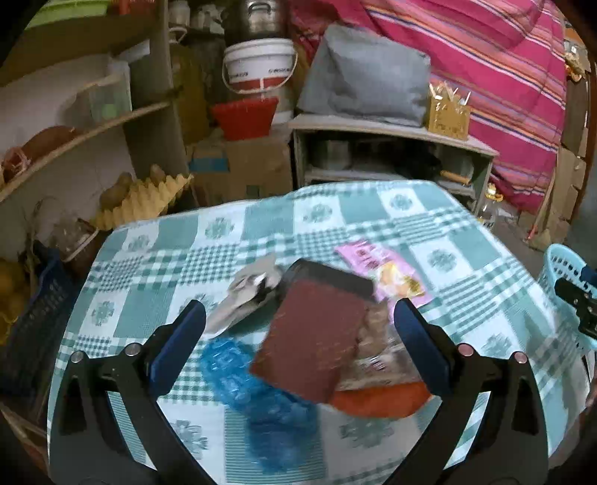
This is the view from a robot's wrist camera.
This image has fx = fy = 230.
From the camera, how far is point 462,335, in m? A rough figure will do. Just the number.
0.18
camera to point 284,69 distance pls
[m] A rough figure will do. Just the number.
0.72
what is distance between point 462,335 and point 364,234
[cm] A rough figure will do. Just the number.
20
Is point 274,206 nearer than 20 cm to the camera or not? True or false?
false
